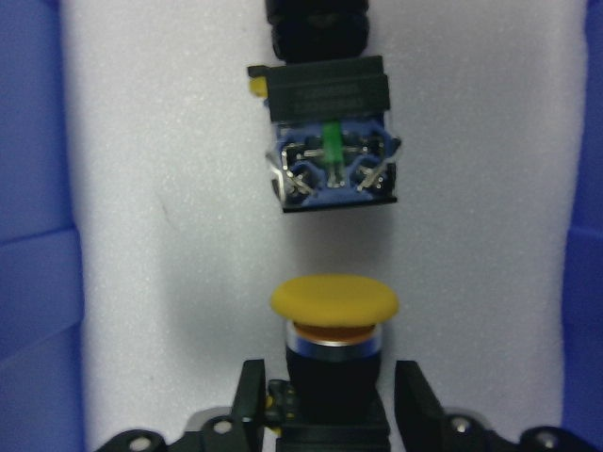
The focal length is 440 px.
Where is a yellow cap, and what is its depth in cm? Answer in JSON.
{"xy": [330, 300], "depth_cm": 12.9}
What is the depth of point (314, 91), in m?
0.12
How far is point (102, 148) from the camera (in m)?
0.15
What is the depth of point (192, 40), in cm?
14.3
